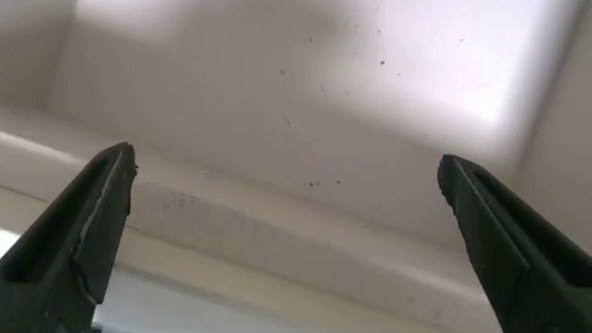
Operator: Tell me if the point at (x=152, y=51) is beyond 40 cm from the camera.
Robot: no
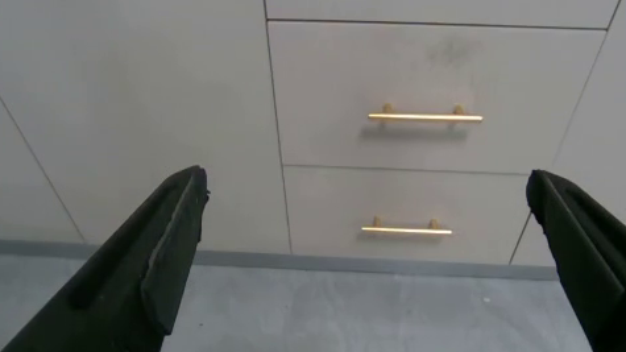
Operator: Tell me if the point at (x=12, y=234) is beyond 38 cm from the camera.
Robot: yes
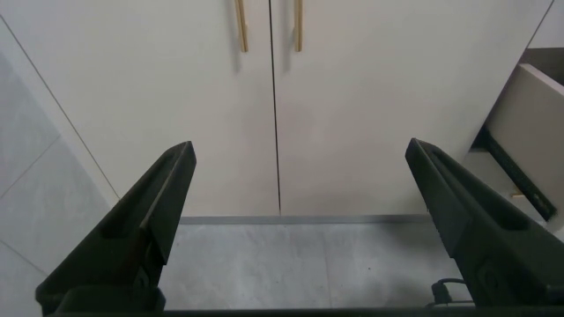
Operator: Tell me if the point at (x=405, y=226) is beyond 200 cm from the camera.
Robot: no
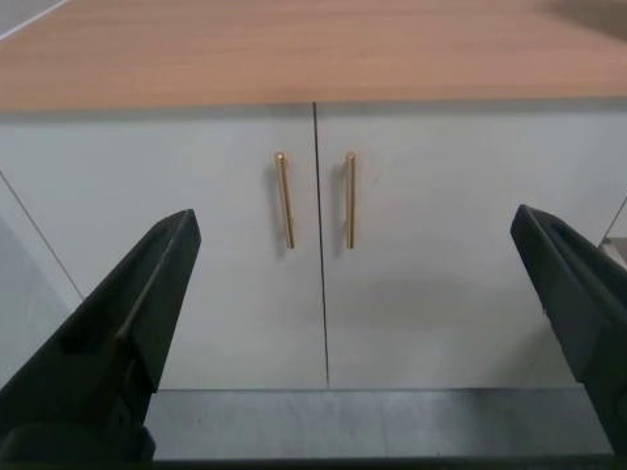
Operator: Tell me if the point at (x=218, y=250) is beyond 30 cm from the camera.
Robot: yes
